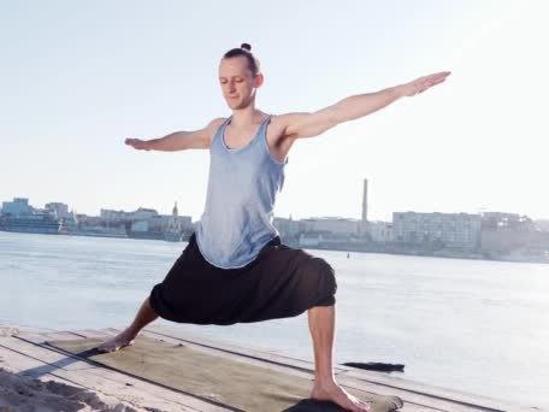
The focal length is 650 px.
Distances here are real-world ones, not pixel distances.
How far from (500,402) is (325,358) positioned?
1033mm

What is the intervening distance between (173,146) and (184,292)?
90 cm

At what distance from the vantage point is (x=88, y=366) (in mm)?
3419

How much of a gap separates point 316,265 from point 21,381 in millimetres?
1391

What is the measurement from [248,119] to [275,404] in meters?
1.32

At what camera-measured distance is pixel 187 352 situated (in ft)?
13.4

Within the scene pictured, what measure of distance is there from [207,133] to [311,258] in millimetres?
999

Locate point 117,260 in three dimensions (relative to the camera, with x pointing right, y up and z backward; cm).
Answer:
(-1045, -364, -4273)

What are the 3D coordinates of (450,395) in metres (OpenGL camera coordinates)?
(0.89, -0.96, -3.32)

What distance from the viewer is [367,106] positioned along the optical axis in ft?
8.81

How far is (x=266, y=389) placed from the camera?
316 cm

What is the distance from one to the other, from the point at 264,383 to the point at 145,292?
18.9 meters

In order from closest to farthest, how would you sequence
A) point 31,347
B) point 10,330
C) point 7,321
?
1. point 31,347
2. point 10,330
3. point 7,321

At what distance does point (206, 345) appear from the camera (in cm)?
449

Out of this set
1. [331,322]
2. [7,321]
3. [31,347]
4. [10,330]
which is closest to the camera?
[331,322]

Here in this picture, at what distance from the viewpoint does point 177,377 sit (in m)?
3.30

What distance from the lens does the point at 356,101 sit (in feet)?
8.94

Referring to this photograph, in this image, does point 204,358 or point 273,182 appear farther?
point 204,358

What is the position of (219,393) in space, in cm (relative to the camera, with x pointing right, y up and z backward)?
(-26, -88, -303)

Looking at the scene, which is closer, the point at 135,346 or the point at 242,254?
the point at 242,254

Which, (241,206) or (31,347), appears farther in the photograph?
(31,347)

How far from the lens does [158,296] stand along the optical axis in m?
3.45

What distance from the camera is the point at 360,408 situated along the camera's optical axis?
280 centimetres
